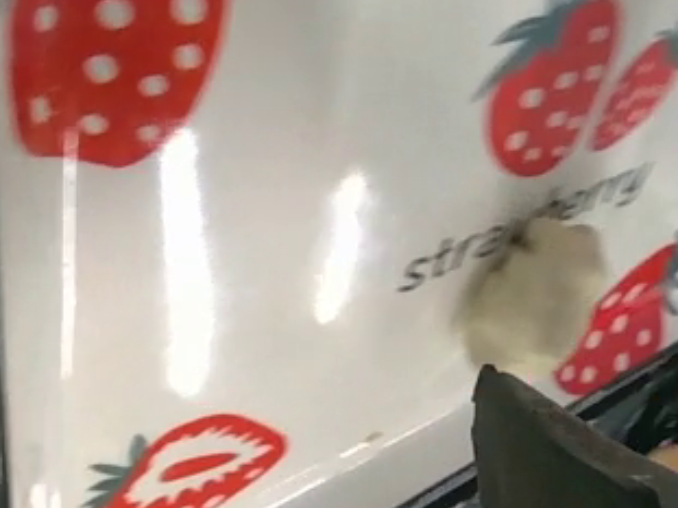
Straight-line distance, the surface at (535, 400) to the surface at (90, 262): 88 mm.
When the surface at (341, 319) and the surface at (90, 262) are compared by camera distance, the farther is the surface at (341, 319).
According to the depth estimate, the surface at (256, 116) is 180 mm from the camera.
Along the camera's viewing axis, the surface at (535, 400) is 127 mm out.
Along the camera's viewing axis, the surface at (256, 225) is 200 mm out.
